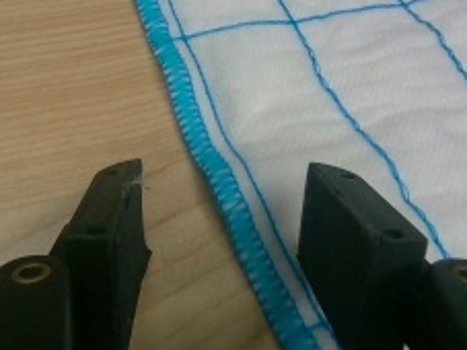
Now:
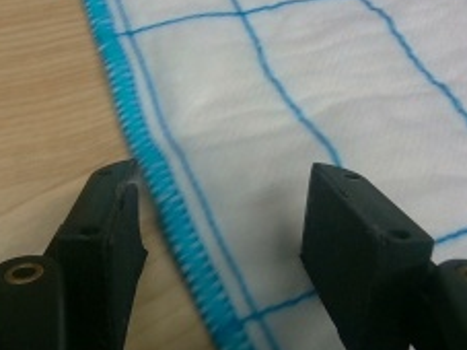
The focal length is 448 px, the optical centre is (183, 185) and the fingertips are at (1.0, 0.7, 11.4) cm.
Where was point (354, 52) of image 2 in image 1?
[406, 64]
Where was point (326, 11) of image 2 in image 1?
[375, 22]
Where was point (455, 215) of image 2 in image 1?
out of view
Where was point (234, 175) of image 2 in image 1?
[297, 185]
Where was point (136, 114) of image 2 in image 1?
[196, 119]
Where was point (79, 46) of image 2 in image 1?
[134, 49]
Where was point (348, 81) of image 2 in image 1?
[402, 93]
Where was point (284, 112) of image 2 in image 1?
[341, 122]
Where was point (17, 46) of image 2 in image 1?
[73, 47]
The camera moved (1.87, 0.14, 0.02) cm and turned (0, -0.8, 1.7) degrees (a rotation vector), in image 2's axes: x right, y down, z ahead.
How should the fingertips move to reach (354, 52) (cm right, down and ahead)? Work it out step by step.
Match in image 1: (406, 64)
Lens distortion: small
With the camera's turn undone = (406, 64) rotated by (0, 0.8, -1.7) degrees = (410, 56)
Parallax in x = 410 - 354 = 56 px
Pixels from centre = 410 - 183 = 227 px
Depth = (focal length * move right - pixels from centre * move ahead) / parallax = (448 * 1.87 - 227 * 0.02) / 56 = (837.76 - 4.54) / 56 = 833.22 / 56 = 14.9 cm
Right of the camera = (x - centre x) * depth / focal length = (354 - 183) * 14.9 / 448 = 5.7 cm
Down from the camera = (y - centre y) * depth / focal length = (52 - 185) * 14.9 / 448 = -4.4 cm
From the fingertips = (right, down, depth) - fingertips = (5.7, -4.4, 14.9) - (1.0, 0.7, 11.4) = (4.7, -5.1, 3.5) cm
Between the fingers? no
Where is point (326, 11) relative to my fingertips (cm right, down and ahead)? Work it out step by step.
Match in image 1: (375, 22)
Lens distortion: small
With the camera's turn undone = (375, 22) rotated by (0, 0.8, -1.7) degrees = (377, 15)
Parallax in x = 377 - 326 = 51 px
Pixels from centre = 377 - 183 = 194 px
Depth = (focal length * move right - pixels from centre * move ahead) / parallax = (448 * 1.87 - 194 * 0.02) / 51 = (837.76 - 3.88) / 51 = 833.88 / 51 = 16.4 cm
Right of the camera = (x - centre x) * depth / focal length = (326 - 183) * 16.4 / 448 = 5.2 cm
Down from the camera = (y - centre y) * depth / focal length = (11 - 185) * 16.4 / 448 = -6.4 cm
From the fingertips = (right, down, depth) - fingertips = (5.2, -6.4, 16.4) - (1.0, 0.7, 11.4) = (4.2, -7.1, 5.0) cm
Between the fingers? no
